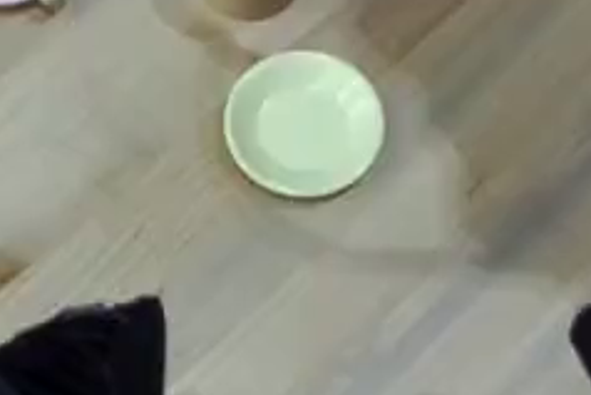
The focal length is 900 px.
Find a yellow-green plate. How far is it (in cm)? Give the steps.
Pixel: (304, 115)
Opposite edges: (224, 125), (383, 125)
Apparent size = 383 − 224 = 159 px
True size ≈ 7.9 cm
Distance = focal length × true size / apparent size = 900 × 7.9 / 159 = 44.7 cm
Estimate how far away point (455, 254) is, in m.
0.44
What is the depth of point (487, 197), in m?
0.45
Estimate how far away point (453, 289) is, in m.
0.43
